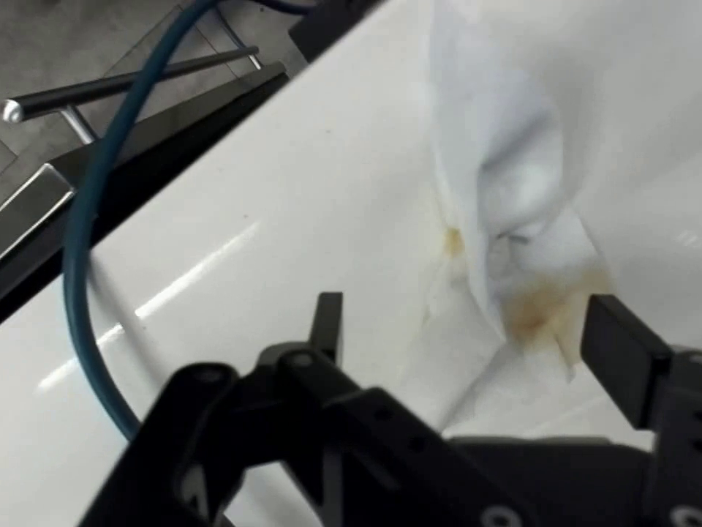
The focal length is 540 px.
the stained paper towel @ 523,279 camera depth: 214 millimetres
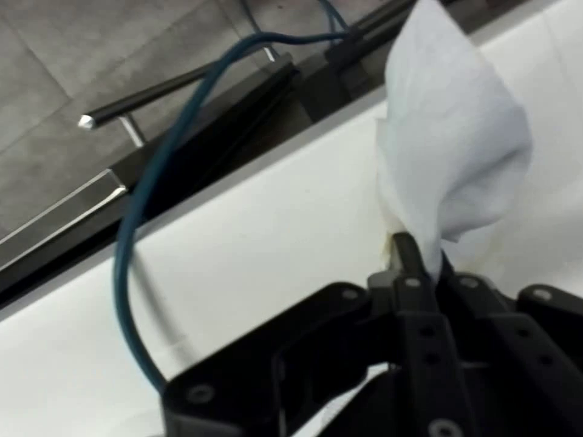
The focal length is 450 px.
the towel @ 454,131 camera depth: 141 millimetres
